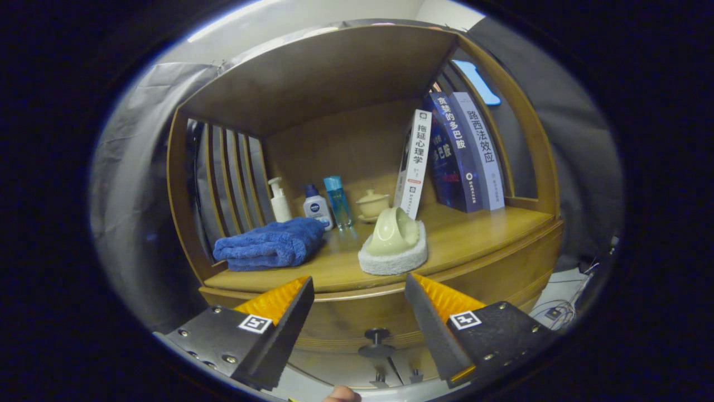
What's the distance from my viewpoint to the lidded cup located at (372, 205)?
Maybe 392mm.

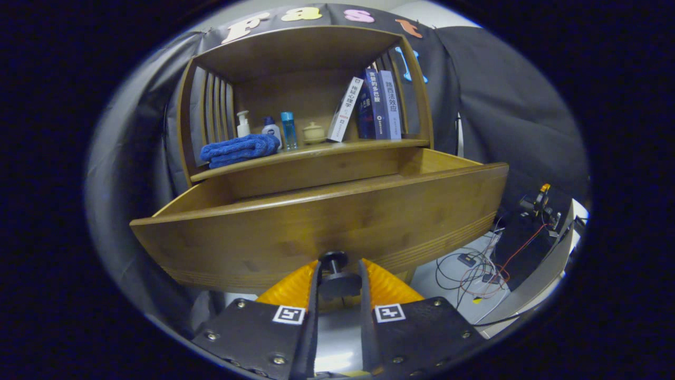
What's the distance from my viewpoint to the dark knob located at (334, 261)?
Maybe 141mm.

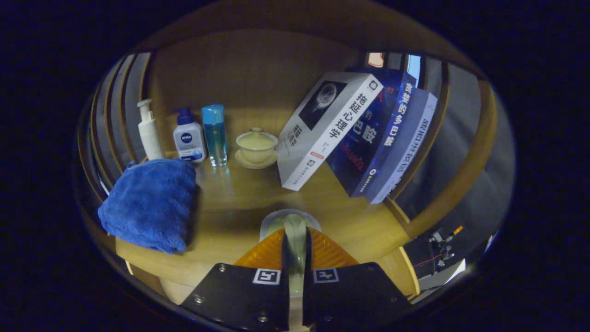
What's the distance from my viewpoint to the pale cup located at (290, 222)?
Maybe 146mm.

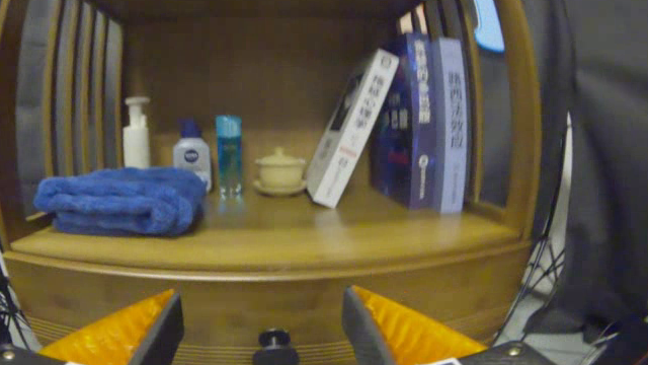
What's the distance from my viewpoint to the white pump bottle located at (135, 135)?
Maybe 455mm.

